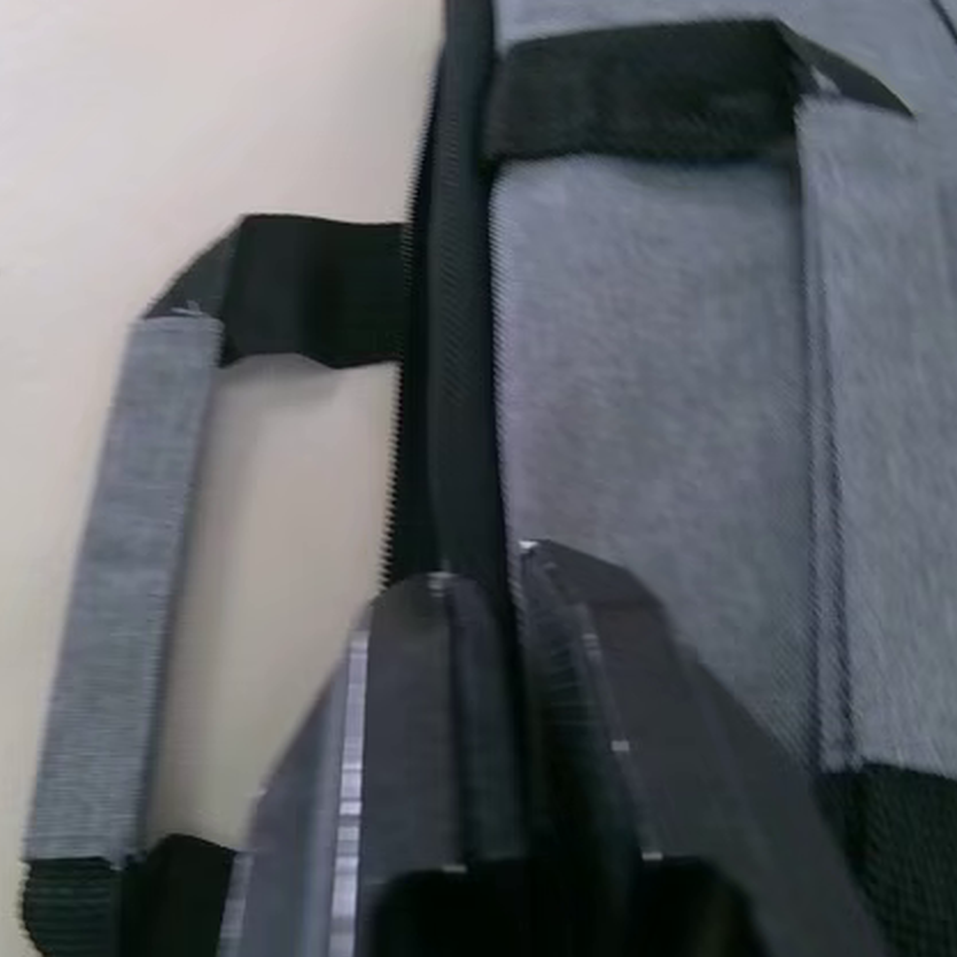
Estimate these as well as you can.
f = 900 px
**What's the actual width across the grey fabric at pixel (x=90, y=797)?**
1.3 cm

